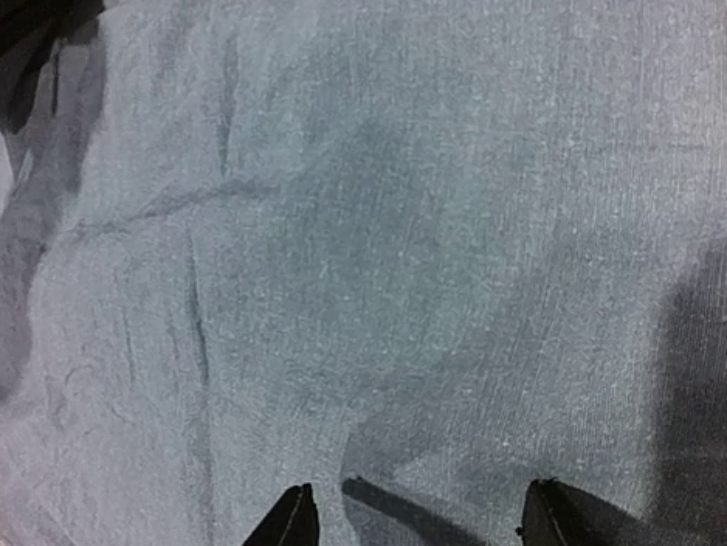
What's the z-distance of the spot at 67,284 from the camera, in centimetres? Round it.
Measured from the camera, the spot at 67,284 is 21 cm away.
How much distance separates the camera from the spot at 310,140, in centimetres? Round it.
The estimated depth of the spot at 310,140 from the camera is 13 cm.
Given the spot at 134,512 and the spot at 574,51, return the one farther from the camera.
Of the spot at 134,512 and the spot at 574,51, the one sitting further away is the spot at 134,512.
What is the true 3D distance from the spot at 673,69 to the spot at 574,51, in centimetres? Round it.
The real-world distance between the spot at 673,69 and the spot at 574,51 is approximately 2 cm.
